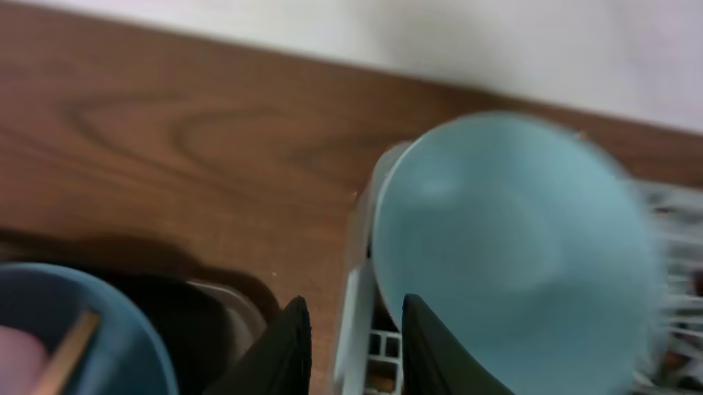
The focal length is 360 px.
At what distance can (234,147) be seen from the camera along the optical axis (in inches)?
11.82

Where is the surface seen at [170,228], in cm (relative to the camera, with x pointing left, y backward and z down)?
(13.7, -27.4, 2.5)

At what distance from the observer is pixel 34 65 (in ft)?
1.034

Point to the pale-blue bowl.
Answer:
[516,252]

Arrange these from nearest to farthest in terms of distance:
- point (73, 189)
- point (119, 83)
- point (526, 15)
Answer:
point (526, 15) → point (73, 189) → point (119, 83)

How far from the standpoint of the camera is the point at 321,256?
0.274m

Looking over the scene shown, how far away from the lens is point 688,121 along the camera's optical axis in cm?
32.0

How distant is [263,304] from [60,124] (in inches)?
9.09

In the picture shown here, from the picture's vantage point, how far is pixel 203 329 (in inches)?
9.84

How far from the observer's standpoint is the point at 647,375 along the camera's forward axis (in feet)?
0.803

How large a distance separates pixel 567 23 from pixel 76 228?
15.55 inches

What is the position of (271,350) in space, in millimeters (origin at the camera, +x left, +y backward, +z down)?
(14, -65, 29)

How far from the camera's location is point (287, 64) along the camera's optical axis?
0.332 metres

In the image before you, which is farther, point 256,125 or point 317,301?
point 256,125

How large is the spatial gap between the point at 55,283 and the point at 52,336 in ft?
0.151

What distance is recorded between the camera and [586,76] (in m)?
0.296

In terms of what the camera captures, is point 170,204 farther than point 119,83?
No

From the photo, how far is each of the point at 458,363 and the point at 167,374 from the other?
0.191m
